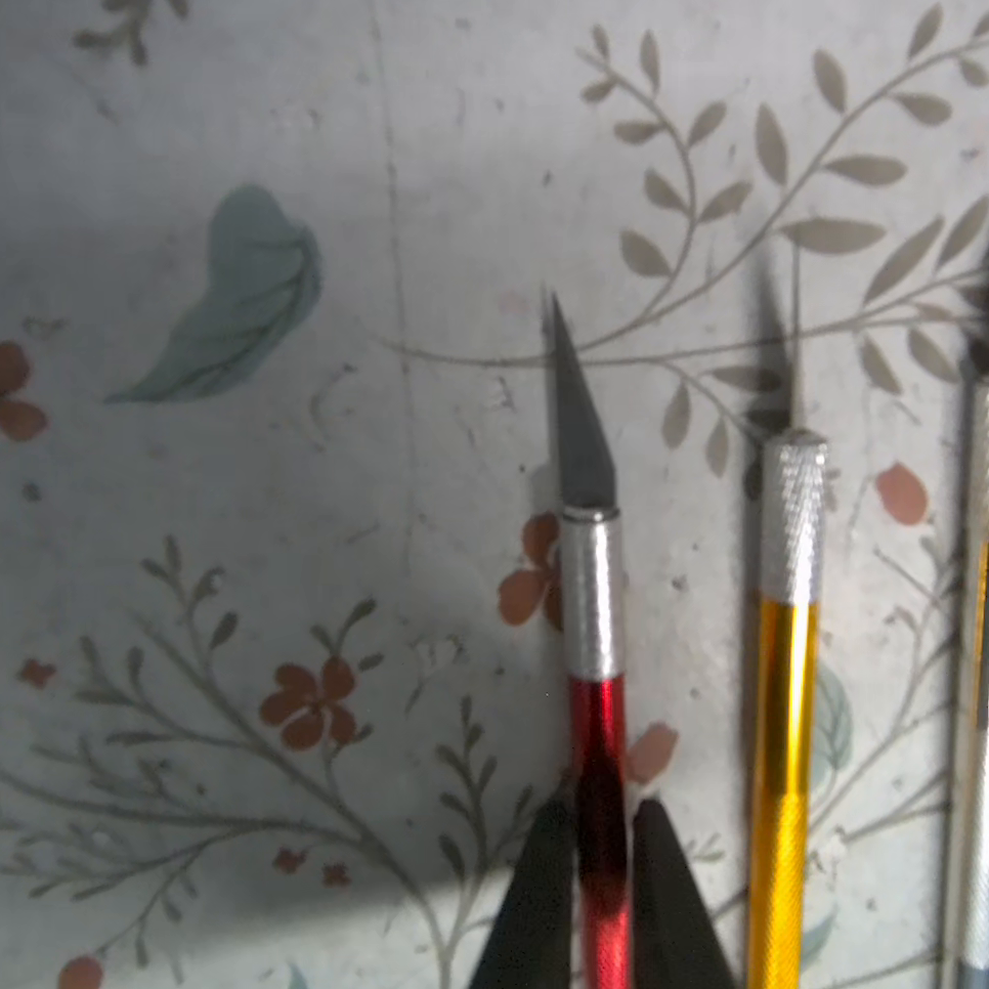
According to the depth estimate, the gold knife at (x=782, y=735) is 9.3cm from the camera.
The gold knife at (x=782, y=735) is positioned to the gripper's right.
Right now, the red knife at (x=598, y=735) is 1.5cm from the gripper tips.
